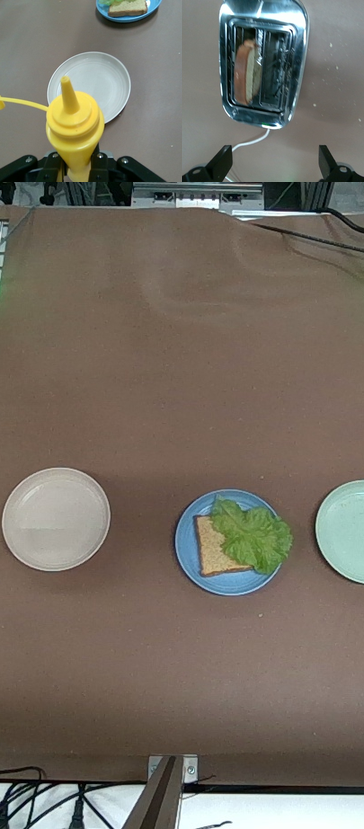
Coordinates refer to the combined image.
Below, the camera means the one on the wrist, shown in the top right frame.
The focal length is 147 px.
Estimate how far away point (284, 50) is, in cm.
24.8
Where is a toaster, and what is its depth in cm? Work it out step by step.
Pixel: (295, 57)
Edge pixels: (219, 64), (304, 64)
Size in pixels = 304 − 219 = 85 px
Physical size ≈ 15.3 cm
Depth = focal length × physical size / size in pixels = 147 × 15.3 / 85 = 26.5 cm
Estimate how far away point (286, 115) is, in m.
0.293
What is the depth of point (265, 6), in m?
0.221
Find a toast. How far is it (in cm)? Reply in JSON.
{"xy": [244, 73], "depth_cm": 22.0}
